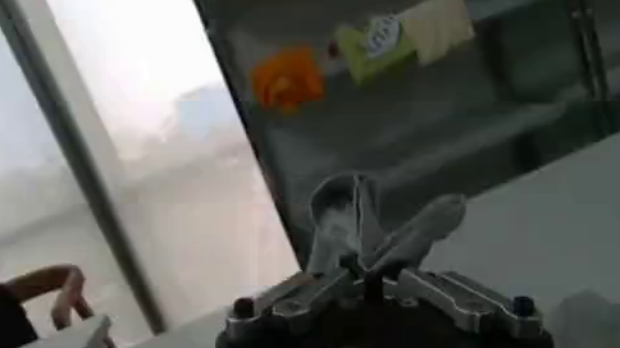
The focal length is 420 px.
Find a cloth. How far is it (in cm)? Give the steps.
Location: (438, 27)
Edges: (426, 1), (450, 49)
Apparent span = √((450 - 426)² + (49 - 1)²) = 54 px
Real span ≈ 15.2 cm
Distance = focal length · real span / apparent span = 420 · 15.2 / 54 = 118.2 cm
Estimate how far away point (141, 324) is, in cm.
178.4
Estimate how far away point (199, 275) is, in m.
1.78
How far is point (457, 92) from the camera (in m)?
1.63
